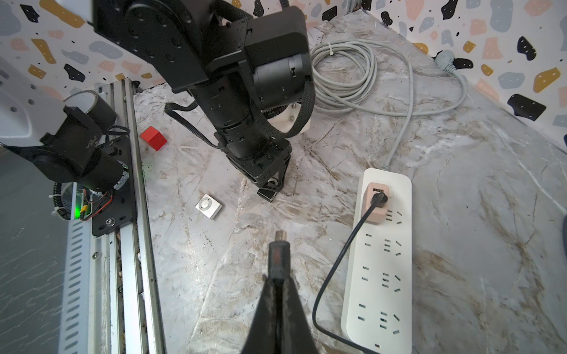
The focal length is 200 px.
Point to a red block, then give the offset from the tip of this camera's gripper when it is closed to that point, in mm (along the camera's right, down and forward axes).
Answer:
(153, 138), offset (-256, -121, 308)

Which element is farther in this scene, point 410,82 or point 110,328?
point 410,82

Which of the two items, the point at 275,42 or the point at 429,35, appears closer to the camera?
the point at 275,42

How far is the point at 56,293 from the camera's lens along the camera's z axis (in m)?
0.303

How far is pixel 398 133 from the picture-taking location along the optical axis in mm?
393

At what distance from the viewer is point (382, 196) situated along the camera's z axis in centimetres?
22.5

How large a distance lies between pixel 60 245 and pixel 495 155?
2.537 ft

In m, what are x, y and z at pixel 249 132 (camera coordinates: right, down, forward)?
(-0.034, -0.046, 0.229)

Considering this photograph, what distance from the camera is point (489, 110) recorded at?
0.402 m

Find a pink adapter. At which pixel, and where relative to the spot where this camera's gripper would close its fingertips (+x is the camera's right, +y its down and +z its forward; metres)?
(376, 216), offset (0.125, -0.002, 0.161)

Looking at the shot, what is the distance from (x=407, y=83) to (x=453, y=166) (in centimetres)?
21.0

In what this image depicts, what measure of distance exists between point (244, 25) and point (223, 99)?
58mm

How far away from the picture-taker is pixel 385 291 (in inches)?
9.80

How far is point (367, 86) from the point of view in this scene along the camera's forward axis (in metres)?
0.443

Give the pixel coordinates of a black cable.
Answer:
(336, 265)

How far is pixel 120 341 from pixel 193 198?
204 mm

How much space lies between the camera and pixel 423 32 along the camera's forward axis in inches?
20.18

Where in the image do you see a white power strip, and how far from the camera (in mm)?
[380, 260], 265 mm

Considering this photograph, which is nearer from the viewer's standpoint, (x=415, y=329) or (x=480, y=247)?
(x=415, y=329)

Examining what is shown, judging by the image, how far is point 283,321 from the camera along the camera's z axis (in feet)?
0.234

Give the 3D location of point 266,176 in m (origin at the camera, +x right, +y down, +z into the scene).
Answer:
(-0.017, 0.001, 0.264)
